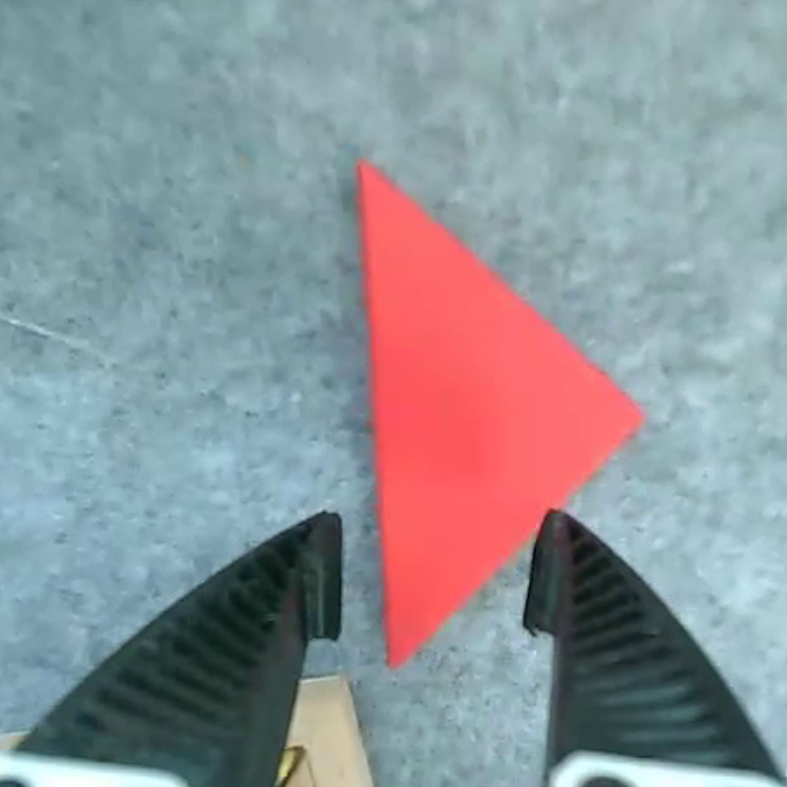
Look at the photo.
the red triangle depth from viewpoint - 0.147m
